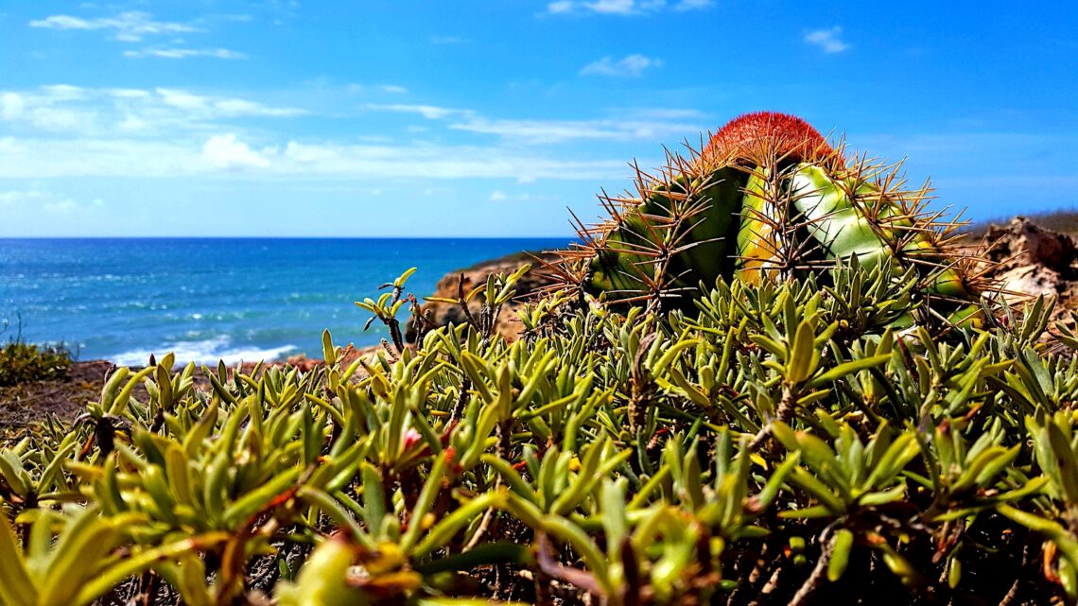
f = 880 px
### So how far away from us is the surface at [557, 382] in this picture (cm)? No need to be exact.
It's 33 cm away.

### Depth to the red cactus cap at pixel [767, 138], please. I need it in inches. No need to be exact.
22 in from the camera.

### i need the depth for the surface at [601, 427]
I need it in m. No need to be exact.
The surface at [601, 427] sits about 0.33 m away.

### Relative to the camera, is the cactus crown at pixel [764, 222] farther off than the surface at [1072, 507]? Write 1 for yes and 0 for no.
1

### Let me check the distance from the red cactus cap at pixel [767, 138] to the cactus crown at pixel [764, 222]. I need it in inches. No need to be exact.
Roughly 3 in.

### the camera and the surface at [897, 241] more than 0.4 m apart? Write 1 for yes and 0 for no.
1

